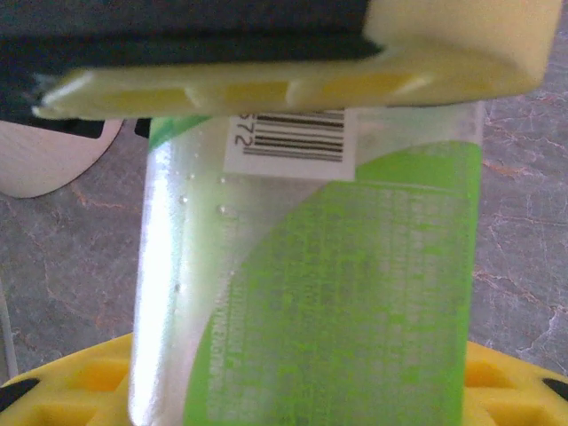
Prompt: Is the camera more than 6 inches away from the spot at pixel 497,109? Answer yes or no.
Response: Yes.

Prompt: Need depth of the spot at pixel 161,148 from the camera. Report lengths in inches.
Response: 2.0 inches.

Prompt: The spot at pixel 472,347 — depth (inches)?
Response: 3.0 inches.

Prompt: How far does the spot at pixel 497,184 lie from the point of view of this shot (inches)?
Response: 11.4 inches.

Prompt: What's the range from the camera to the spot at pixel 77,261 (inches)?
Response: 14.8 inches.

